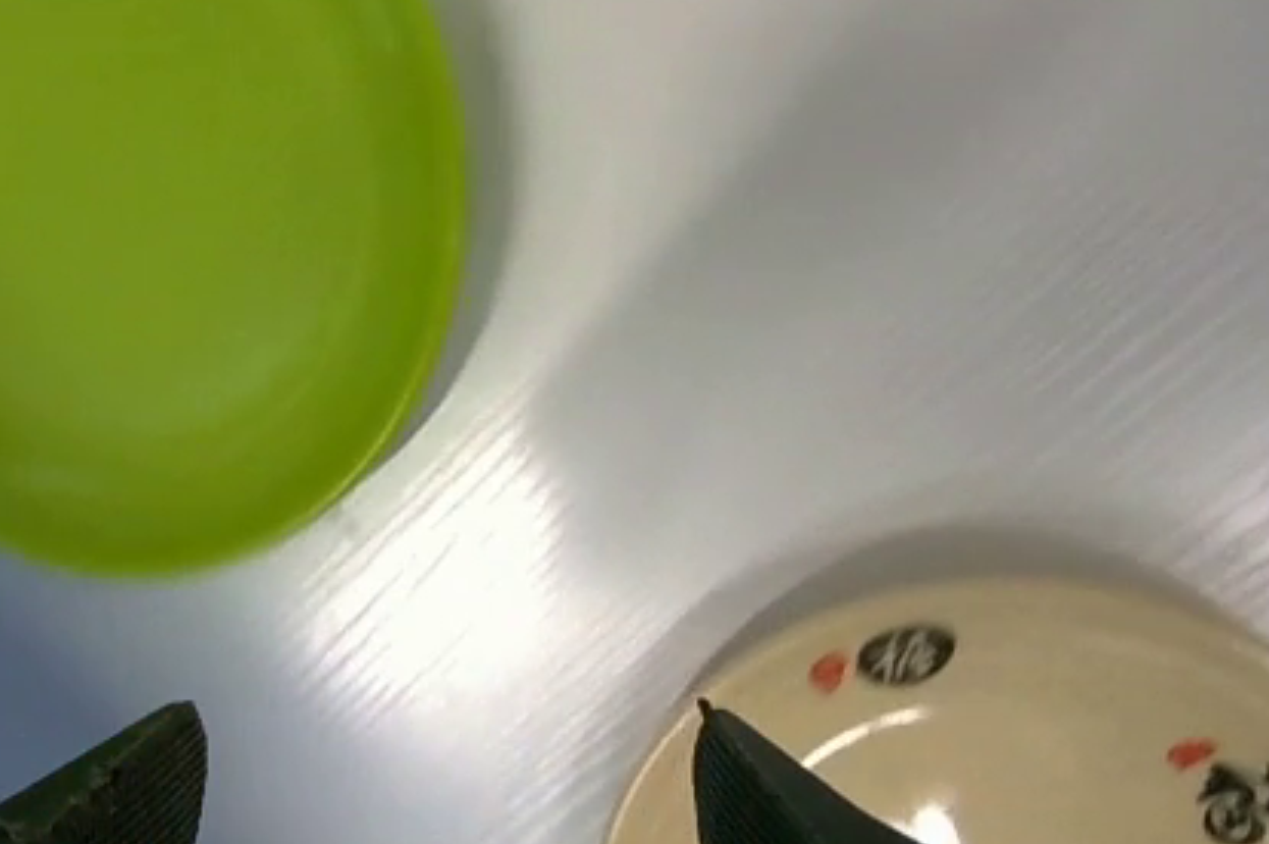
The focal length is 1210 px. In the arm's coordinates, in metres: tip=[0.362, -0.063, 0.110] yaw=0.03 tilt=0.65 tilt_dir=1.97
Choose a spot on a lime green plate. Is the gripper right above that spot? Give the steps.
Lime green plate: pixel (108, 145)
Spot straight below the gripper: (593, 554)
Gap right in the picture ≈ -0.096 m
Gap up in the picture ≈ 0.078 m
Picture right, in the arm's axes = (cos(yaw), sin(yaw)) = (cos(0.03), sin(0.03)) = (1.000, 0.030)
Picture up, in the arm's axes = (-sin(yaw), cos(yaw)) = (-0.030, 1.000)
Move = gap right · picture right + gap up · picture up = -0.096 · (1.000, 0.030) + 0.078 · (-0.030, 1.000) = (-0.098, 0.075) m
Goal = tip + move = (0.362, -0.063) + (-0.098, 0.075) = (0.264, 0.012) m
Length of the move = √((-0.098)² + 0.075²) = 0.123 m
Lined up (within 0.02 m)? 0.123 ≥ 0.02, so no
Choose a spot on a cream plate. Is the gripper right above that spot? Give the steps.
Cream plate: pixel (1108, 750)
Spot straight below the gripper: (593, 554)
Gap right in the picture ≈ 0.098 m
Gap up in the picture ≈ -0.030 m
Picture right, in the arm's axes = (cos(yaw), sin(yaw)) = (cos(0.03), sin(0.03)) = (1.000, 0.030)
Picture up, in the arm's axes = (-sin(yaw), cos(yaw)) = (-0.030, 1.000)
Move = gap right · picture right + gap up · picture up = 0.098 · (1.000, 0.030) + (-0.030) · (-0.030, 1.000) = (0.099, -0.027) m
Goal = tip + move = (0.362, -0.063) + (0.099, -0.027) = (0.461, -0.090) m
Length of the move = √(0.099² + (-0.027)²) = 0.103 m
Lined up (within 0.02 m)? 0.103 ≥ 0.02, so no
